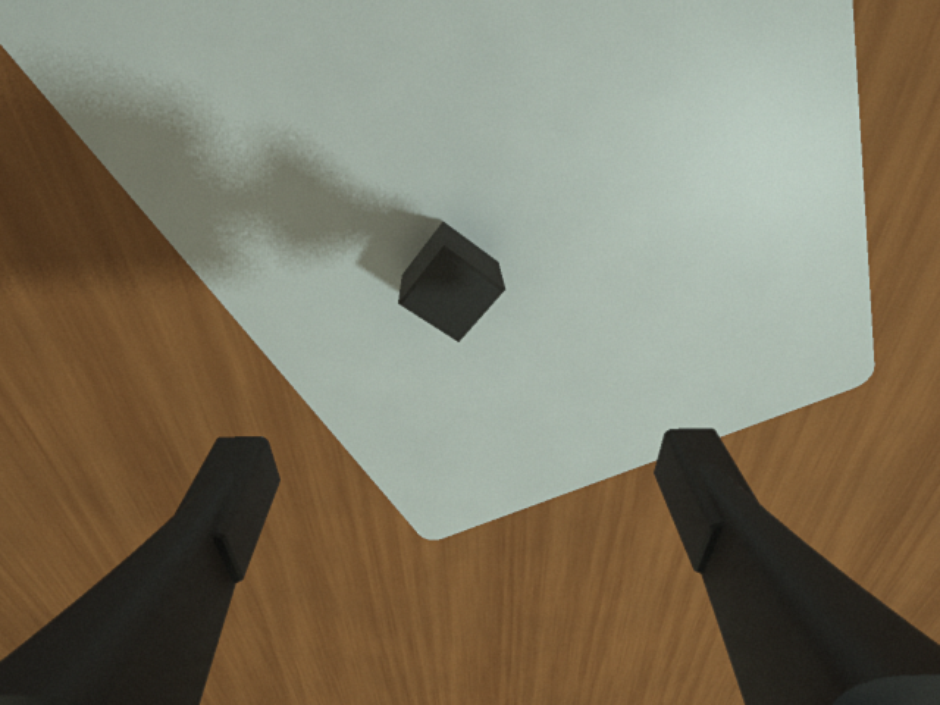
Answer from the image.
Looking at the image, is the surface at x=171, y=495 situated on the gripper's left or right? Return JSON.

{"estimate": "left"}

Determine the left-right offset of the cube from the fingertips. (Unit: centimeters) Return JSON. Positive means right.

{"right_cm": -0.4}

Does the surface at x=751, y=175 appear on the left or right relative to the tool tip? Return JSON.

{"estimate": "right"}

